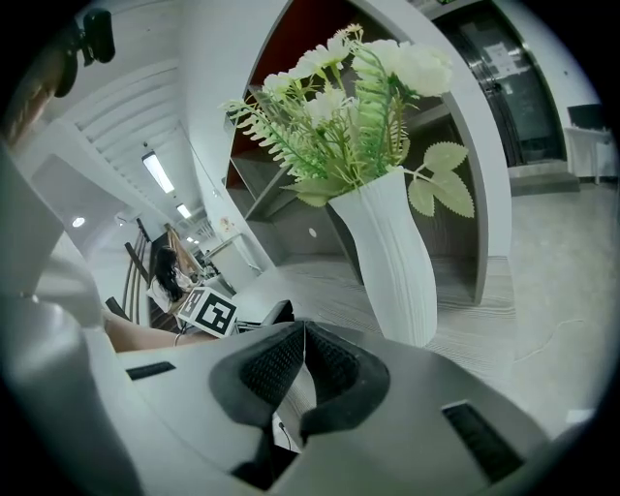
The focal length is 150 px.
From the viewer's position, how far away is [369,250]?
0.14m

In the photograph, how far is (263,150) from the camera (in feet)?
1.66

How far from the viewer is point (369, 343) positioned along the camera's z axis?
0.241ft

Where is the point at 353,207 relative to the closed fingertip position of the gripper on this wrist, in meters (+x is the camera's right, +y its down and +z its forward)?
(0.045, -0.088, 0.010)

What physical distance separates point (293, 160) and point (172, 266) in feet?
4.89

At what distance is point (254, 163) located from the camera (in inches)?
19.77

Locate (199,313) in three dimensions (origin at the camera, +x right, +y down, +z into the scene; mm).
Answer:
(-160, 93, 177)

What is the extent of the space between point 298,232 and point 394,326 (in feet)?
1.98

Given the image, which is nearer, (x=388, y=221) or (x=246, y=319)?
(x=388, y=221)

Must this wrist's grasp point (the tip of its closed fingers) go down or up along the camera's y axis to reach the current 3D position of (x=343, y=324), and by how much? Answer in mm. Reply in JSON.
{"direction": "down", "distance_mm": 101}

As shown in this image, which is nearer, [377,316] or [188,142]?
[377,316]

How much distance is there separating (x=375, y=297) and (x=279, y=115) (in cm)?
19.8

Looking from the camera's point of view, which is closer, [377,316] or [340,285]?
[377,316]

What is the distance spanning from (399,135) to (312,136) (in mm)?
75

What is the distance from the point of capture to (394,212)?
0.11m

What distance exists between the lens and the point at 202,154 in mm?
1176

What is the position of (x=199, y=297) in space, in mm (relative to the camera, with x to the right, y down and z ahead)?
(-170, 75, 193)

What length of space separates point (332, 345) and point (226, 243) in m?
1.52

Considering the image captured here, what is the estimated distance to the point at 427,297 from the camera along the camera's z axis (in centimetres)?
13.3

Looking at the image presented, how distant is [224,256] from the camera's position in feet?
4.41

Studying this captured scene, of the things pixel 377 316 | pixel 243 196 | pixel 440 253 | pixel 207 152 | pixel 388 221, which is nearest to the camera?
pixel 388 221

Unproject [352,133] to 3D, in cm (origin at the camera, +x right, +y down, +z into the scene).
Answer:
(2.8, -7.4, 7.7)

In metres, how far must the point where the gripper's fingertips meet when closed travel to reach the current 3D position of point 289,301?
0.24

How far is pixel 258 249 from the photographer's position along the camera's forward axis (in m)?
1.59

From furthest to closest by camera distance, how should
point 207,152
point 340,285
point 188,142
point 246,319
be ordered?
point 188,142
point 207,152
point 246,319
point 340,285

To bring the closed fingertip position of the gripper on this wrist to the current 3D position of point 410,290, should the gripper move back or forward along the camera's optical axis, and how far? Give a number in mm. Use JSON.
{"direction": "forward", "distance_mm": 21}

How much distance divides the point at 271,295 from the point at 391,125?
592 millimetres
